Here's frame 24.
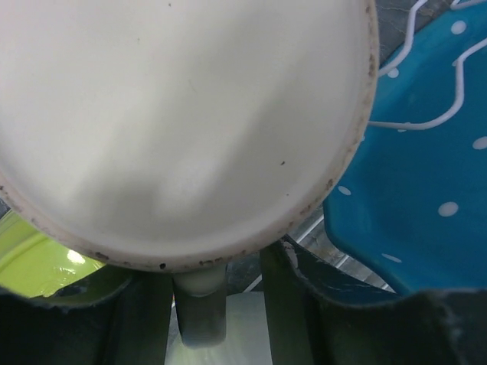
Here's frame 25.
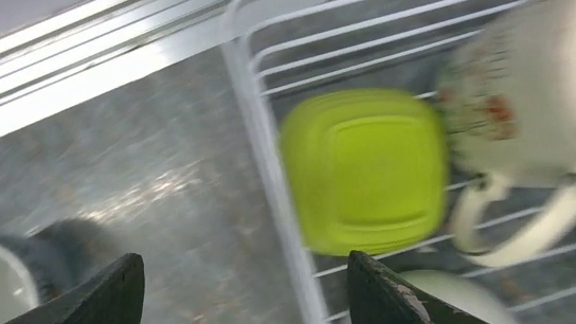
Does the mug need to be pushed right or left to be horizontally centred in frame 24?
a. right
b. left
a
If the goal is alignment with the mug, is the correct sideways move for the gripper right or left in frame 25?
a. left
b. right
b
